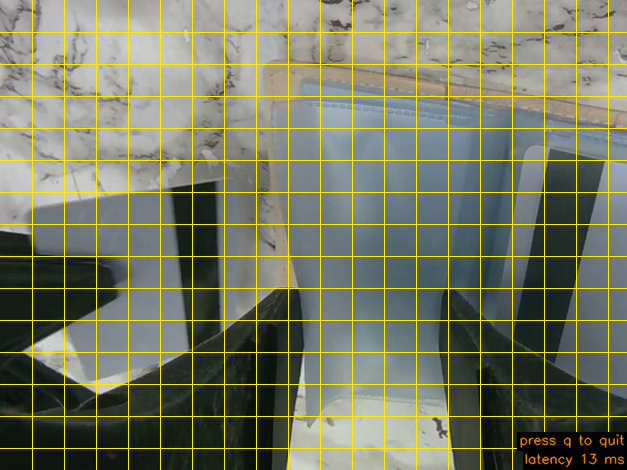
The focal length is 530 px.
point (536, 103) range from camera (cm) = 12.7
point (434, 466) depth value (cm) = 19.8
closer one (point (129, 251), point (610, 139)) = point (610, 139)
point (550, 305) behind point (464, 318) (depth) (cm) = 2.2
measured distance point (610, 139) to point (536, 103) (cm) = 2.1
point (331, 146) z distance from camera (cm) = 13.1
